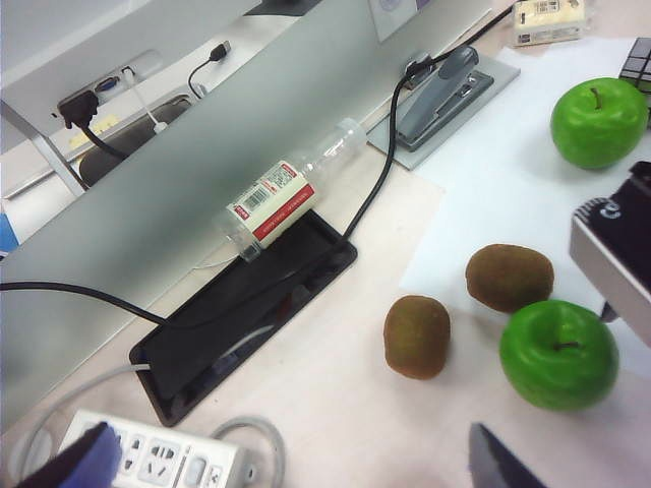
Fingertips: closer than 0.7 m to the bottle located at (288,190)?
yes
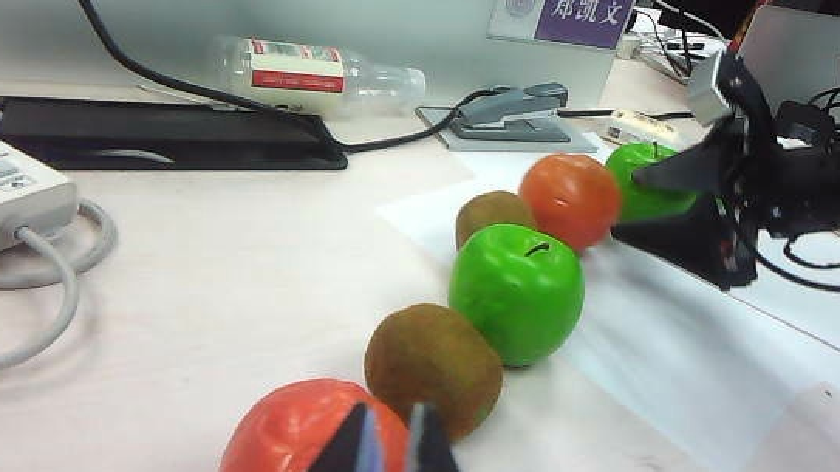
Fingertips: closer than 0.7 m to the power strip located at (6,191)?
yes
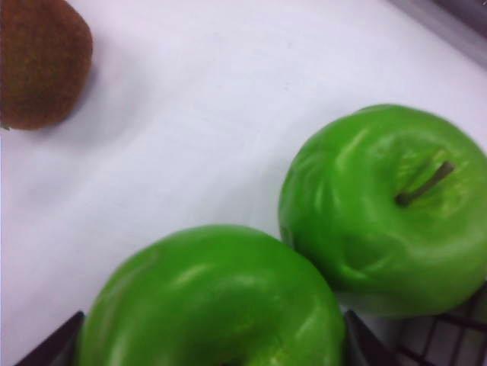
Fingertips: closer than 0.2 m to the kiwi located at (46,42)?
yes
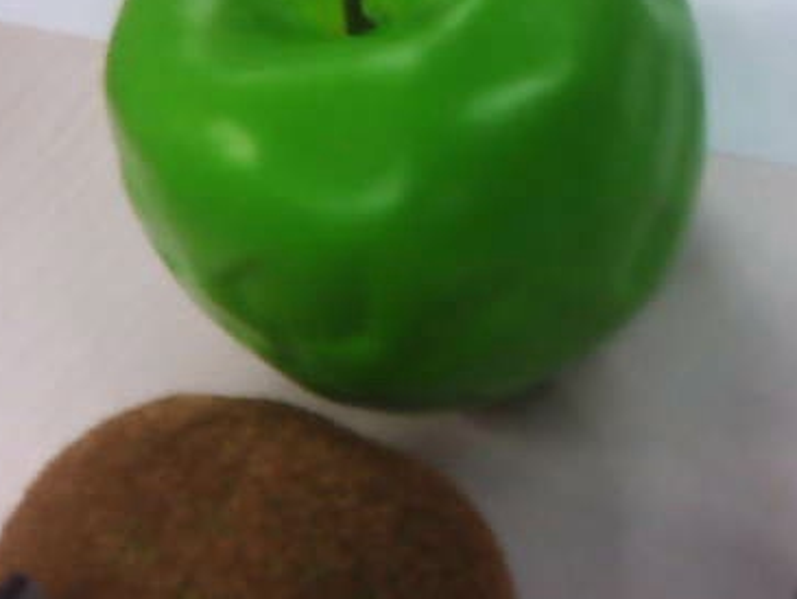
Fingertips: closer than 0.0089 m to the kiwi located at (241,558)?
no
